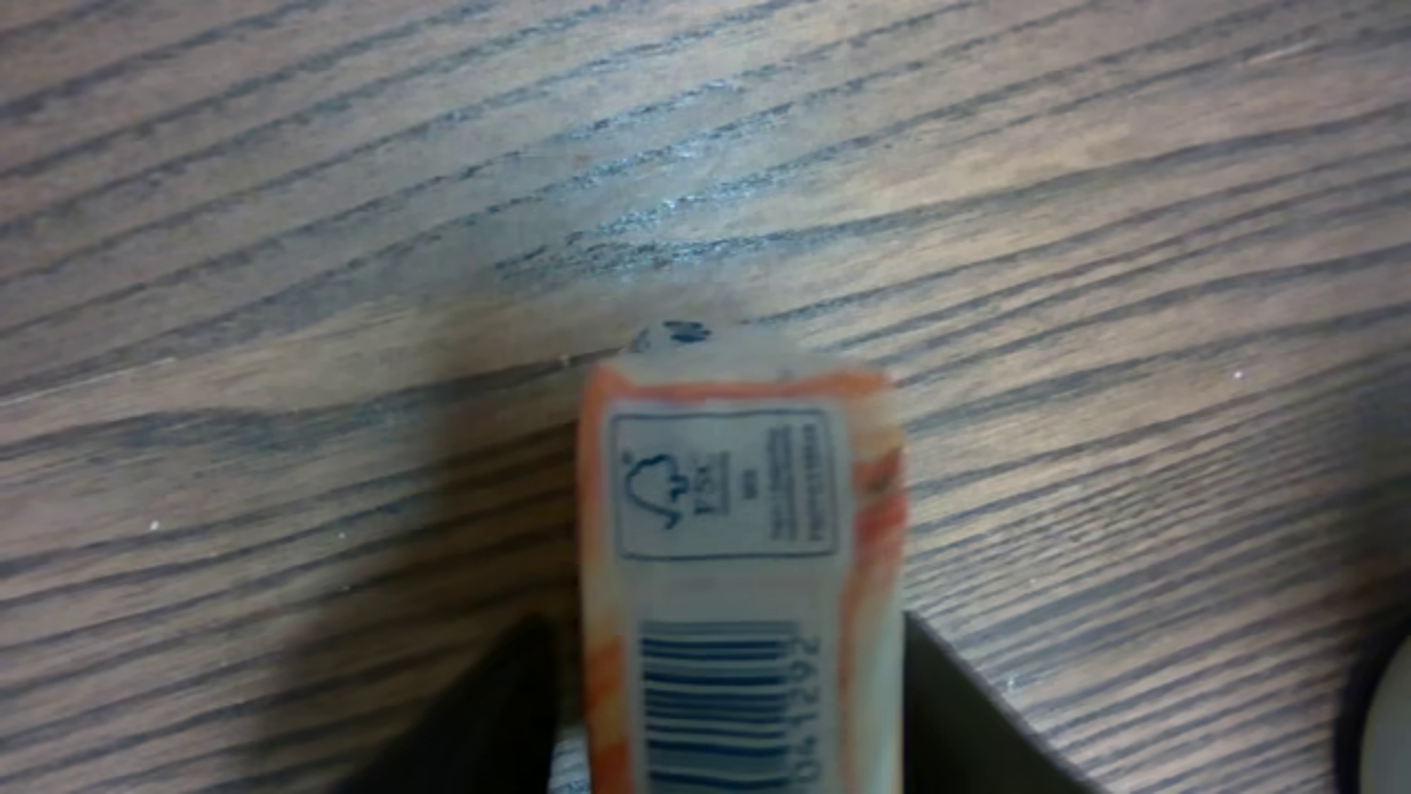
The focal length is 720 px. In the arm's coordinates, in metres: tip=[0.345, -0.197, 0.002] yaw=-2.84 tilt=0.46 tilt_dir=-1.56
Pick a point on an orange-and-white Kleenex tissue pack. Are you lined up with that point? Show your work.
Orange-and-white Kleenex tissue pack: pixel (741, 497)
Spot straight below the gripper: (691, 627)
Error right in the image ≈ -0.002 m
Error up in the image ≈ 0.027 m
Image right, in the arm's axes = (cos(yaw), sin(yaw)) = (cos(-2.84), sin(-2.84)) = (-0.955, -0.297)
Image up, in the arm's axes = (-sin(yaw), cos(yaw)) = (0.297, -0.955)
Move = error right × image right + error up × image up = -0.002 × (-0.955, -0.297) + 0.027 × (0.297, -0.955) = (0.010, -0.025) m
Target = tip + move = (0.345, -0.197) + (0.010, -0.025) = (0.355, -0.222) m
Distance to move = √(0.010² + (-0.025)²) = 0.027 m
Lined up (within 0.02 m)? 0.027 ≥ 0.02, so no
